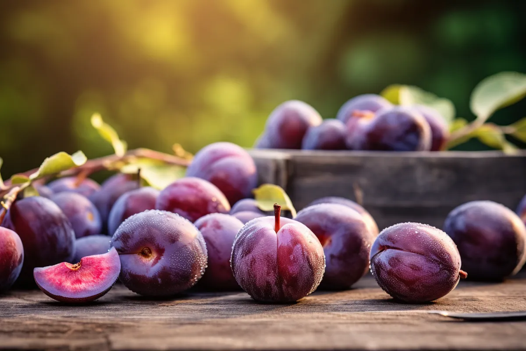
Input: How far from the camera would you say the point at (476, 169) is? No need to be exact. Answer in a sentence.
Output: In camera coordinates, the point at (476, 169) has a depth of 0.64 m.
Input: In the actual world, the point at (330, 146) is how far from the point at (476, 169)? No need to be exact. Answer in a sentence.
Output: The estimated distance from the point at (476, 169) to the point at (330, 146) is 0.10 m.
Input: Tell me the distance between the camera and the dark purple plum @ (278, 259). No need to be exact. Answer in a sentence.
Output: The estimated depth of the dark purple plum @ (278, 259) from the camera is 0.46 m.
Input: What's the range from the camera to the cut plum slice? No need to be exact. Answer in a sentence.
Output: The distance from the camera to the cut plum slice is 0.47 m.
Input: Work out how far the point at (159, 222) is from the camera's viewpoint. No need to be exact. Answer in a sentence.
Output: From the lens, the point at (159, 222) is about 0.48 m away.
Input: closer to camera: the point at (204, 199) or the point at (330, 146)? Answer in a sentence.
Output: Comparing the point at (204, 199) and the point at (330, 146), the smaller distance from the camera belongs to the point at (204, 199).
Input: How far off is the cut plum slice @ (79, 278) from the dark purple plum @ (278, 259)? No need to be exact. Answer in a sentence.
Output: Between the dark purple plum @ (278, 259) and the cut plum slice @ (79, 278), the distance is 0.10 m.
